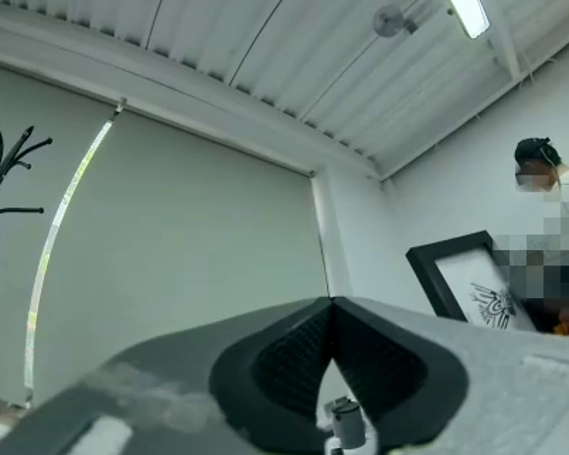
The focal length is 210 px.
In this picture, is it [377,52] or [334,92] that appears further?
[334,92]

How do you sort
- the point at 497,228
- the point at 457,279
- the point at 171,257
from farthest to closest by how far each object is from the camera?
the point at 497,228 → the point at 171,257 → the point at 457,279

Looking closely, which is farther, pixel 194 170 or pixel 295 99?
pixel 295 99

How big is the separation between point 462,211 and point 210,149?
2.24m

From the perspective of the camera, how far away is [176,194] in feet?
4.08

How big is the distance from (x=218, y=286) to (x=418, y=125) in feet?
7.41

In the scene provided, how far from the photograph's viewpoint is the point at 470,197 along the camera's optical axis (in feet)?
4.92

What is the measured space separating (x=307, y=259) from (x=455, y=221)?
143.1cm

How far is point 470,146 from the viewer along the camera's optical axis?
4.847 ft

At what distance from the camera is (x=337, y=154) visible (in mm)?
1926

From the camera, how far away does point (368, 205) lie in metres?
1.97

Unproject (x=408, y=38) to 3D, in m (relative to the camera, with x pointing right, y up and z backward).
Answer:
(0.846, 1.333, -0.978)

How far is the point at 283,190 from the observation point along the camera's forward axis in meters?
1.73

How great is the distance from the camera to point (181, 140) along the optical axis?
4.540 feet

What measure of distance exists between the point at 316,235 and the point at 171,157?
1.20m

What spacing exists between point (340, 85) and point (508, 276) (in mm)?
1758

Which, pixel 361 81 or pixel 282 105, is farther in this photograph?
pixel 282 105

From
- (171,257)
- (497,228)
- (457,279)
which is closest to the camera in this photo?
(457,279)

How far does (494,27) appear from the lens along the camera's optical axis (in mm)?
662

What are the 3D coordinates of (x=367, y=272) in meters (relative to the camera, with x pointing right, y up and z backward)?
(0.625, -0.361, -1.576)

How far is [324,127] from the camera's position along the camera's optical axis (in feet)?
6.04

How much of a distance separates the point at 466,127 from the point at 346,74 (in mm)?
1393

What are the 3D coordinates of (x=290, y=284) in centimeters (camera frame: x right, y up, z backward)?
(3.7, -38.1, -143.0)
